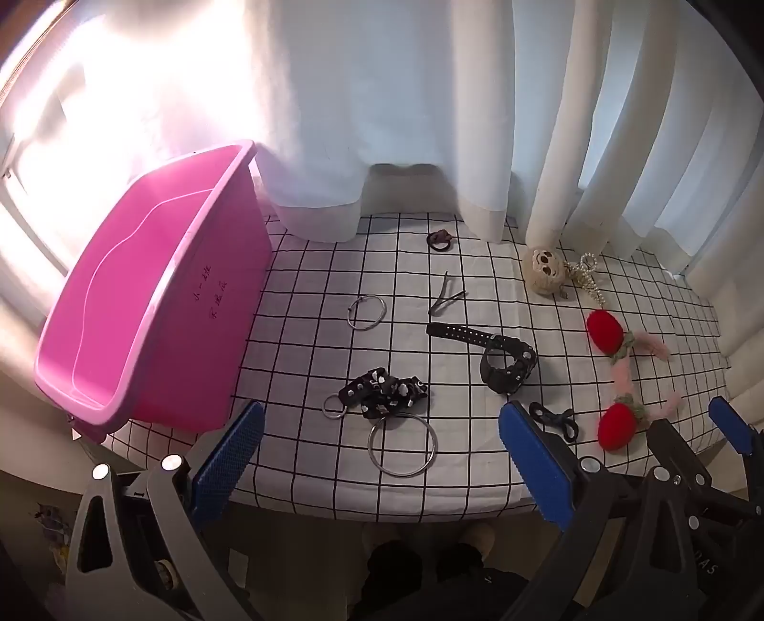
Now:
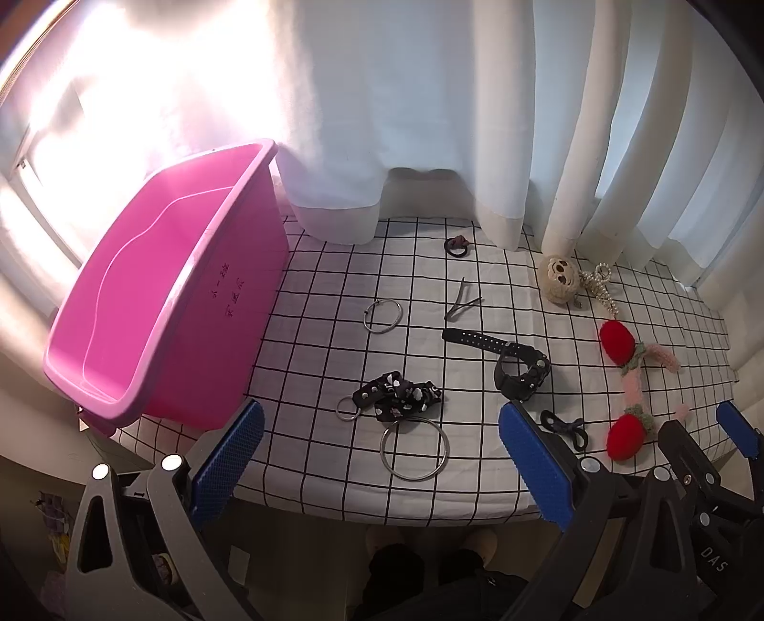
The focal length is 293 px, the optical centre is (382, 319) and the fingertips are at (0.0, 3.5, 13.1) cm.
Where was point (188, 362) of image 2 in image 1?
[173, 364]
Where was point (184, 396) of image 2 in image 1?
[170, 399]
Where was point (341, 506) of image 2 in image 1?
[332, 504]
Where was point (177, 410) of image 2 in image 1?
[166, 413]
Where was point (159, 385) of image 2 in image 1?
[146, 389]
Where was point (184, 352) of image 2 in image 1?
[169, 355]
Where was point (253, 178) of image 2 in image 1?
[233, 179]
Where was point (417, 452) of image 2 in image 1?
[405, 448]
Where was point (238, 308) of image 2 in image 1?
[221, 309]
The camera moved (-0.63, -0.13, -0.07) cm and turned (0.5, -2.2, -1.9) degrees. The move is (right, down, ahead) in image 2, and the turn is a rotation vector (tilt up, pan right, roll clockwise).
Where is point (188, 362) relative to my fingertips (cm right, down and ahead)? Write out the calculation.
Match in image 1: (173, 364)
Lens distortion: too large to triangulate
Depth ≈ 21.1 cm
Right of the camera ≈ -16.7 cm
Down from the camera ≈ 3.7 cm
From the fingertips = (right, down, depth) − fingertips = (-16.7, 3.7, 21.1) − (0.0, 3.5, 13.1) = (-16.7, 0.2, 8.0) cm
Between the fingers? no
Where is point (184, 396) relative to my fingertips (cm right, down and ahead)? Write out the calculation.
Match in image 1: (170, 399)
Lens distortion: too large to triangulate
Depth ≈ 20.8 cm
Right of the camera ≈ -17.4 cm
Down from the camera ≈ 6.8 cm
From the fingertips = (right, down, depth) − fingertips = (-17.4, 6.8, 20.8) − (0.0, 3.5, 13.1) = (-17.4, 3.3, 7.7) cm
Between the fingers? no
